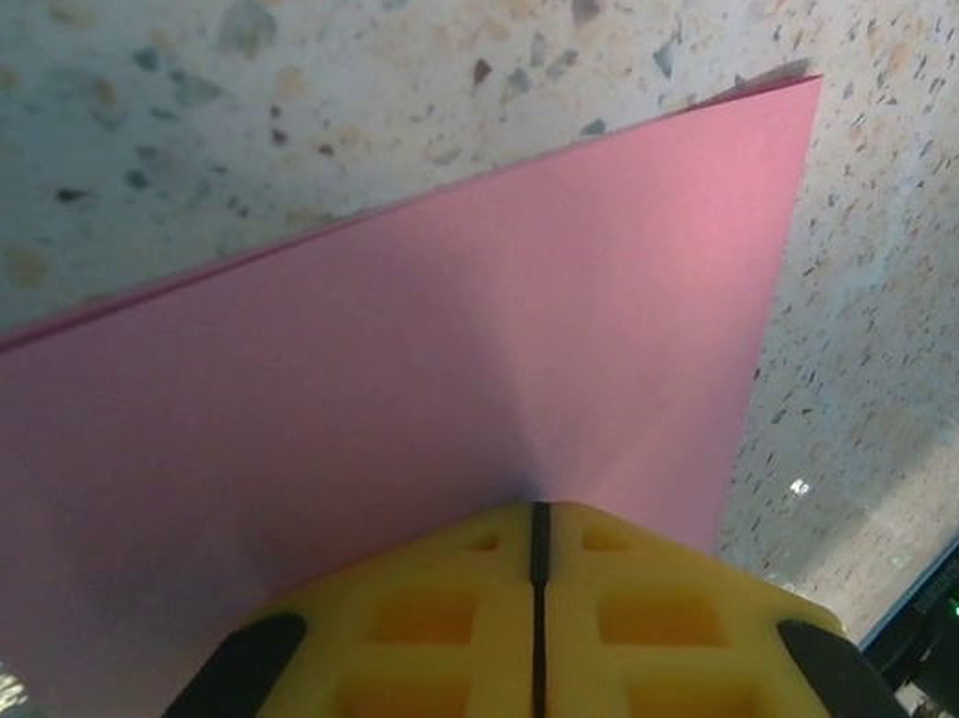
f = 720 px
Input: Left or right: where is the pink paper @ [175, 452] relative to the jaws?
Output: left
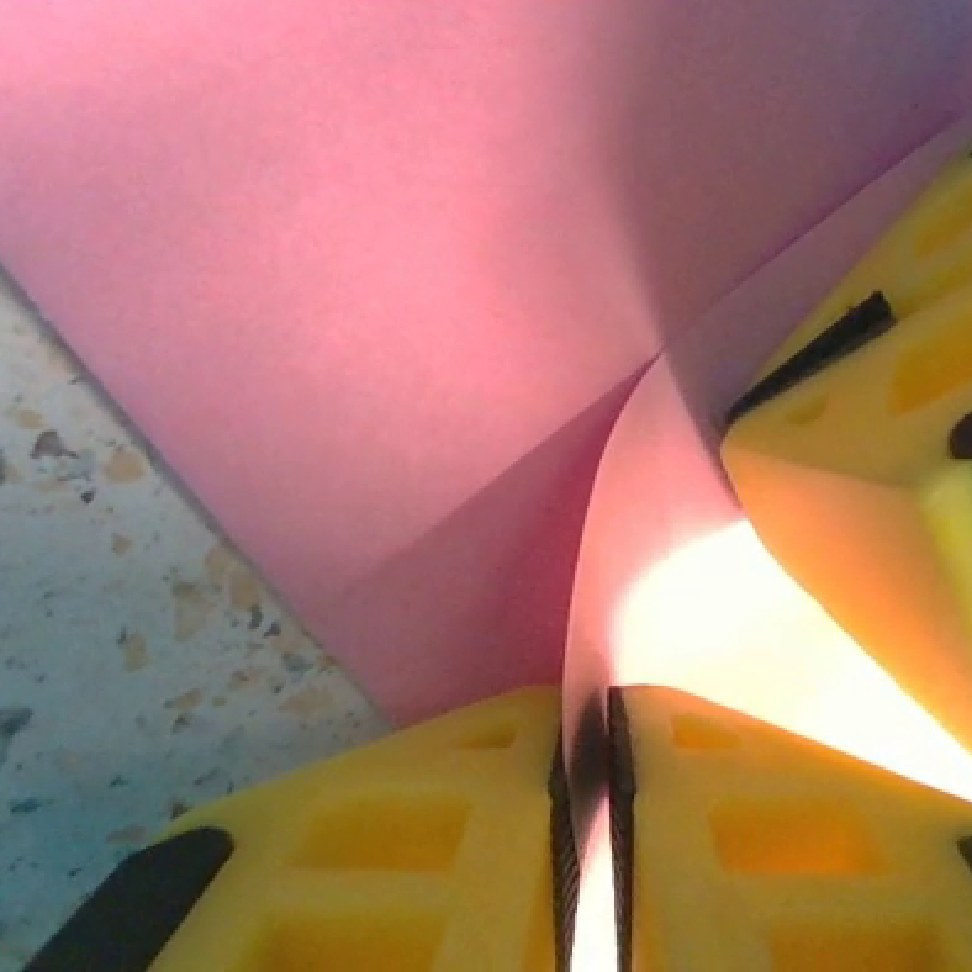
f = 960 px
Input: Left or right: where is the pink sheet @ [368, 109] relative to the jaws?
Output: left
